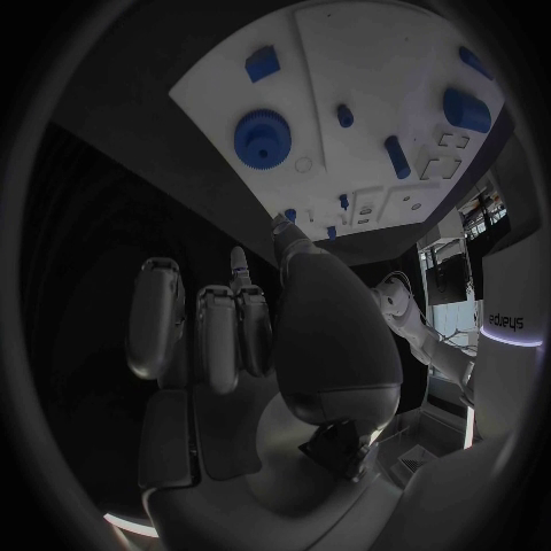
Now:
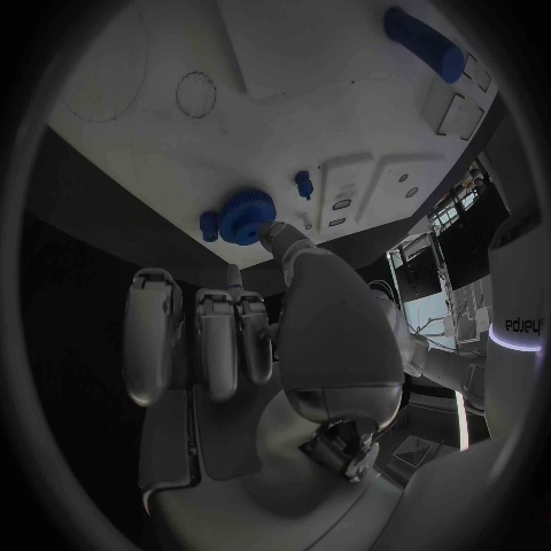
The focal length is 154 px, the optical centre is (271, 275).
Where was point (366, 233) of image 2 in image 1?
[387, 231]
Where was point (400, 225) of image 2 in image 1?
[417, 228]
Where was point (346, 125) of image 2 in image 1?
[366, 176]
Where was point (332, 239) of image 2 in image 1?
[359, 232]
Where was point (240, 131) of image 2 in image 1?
[316, 178]
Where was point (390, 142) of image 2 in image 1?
[394, 180]
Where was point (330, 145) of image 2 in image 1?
[358, 183]
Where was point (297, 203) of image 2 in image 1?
[339, 209]
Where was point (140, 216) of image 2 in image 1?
[248, 205]
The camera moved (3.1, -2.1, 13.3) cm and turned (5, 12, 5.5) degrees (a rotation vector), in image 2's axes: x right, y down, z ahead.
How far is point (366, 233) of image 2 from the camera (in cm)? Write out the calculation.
Match in image 1: (387, 231)
Lens distortion: too large to triangulate
Estimated depth ≈ 28.7 cm
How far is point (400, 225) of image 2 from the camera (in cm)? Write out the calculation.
Match in image 1: (417, 228)
Lens distortion: too large to triangulate
Estimated depth ≈ 28.2 cm
